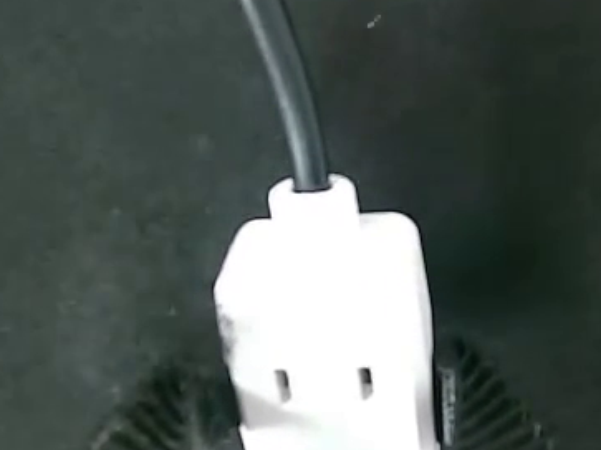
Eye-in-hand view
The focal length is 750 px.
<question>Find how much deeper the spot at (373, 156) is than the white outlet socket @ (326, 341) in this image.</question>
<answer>40 mm</answer>
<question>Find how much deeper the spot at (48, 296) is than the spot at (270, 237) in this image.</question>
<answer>59 mm</answer>
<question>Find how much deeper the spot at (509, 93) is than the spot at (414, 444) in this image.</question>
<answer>29 mm</answer>
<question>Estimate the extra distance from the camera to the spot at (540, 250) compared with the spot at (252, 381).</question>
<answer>32 mm</answer>
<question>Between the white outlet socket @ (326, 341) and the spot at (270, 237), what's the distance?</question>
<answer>18 mm</answer>
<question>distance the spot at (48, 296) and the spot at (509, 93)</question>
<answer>110 mm</answer>
